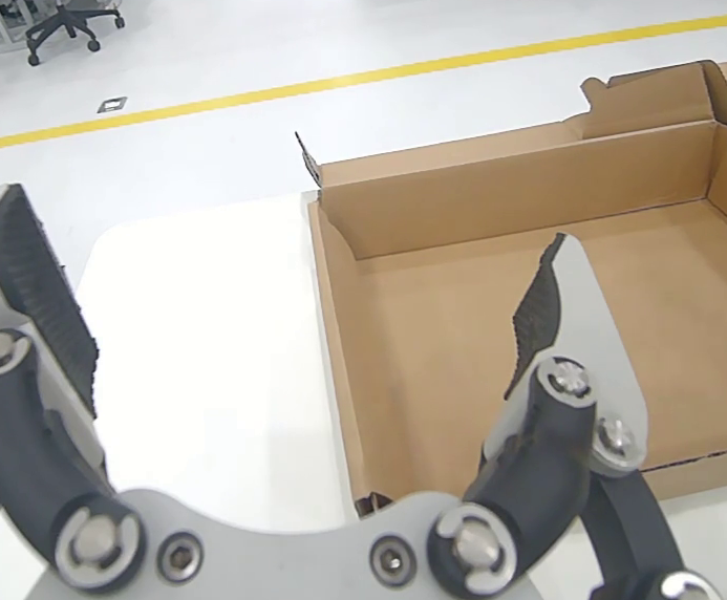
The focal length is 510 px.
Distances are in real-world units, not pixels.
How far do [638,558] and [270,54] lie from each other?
2.508m

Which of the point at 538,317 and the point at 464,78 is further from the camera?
the point at 464,78

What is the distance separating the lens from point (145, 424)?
34.3cm

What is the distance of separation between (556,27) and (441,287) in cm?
228.3

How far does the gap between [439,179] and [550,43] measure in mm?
2094

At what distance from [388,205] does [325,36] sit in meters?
2.245

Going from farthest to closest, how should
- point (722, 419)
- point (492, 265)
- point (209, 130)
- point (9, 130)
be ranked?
point (9, 130) > point (209, 130) > point (492, 265) > point (722, 419)

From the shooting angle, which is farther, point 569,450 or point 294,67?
point 294,67

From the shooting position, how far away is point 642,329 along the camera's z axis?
356mm

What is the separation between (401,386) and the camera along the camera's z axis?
0.341m

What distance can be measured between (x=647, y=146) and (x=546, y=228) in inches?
3.78

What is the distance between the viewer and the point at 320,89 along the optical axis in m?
1.987

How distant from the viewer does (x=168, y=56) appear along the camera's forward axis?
7.625 ft

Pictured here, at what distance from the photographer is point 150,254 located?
441 mm

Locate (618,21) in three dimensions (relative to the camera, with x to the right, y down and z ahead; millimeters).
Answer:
(1133, -1212, 2163)

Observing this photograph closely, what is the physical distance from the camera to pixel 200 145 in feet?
5.954

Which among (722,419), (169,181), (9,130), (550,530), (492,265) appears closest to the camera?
(550,530)

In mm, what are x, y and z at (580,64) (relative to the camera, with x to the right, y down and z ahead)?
(859, -917, 1956)

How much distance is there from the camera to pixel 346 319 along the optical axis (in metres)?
0.312

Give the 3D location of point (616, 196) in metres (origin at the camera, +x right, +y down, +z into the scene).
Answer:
(0.200, -0.082, 0.417)

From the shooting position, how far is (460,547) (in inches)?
2.67

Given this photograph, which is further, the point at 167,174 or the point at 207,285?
the point at 167,174

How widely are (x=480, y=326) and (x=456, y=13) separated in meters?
2.438
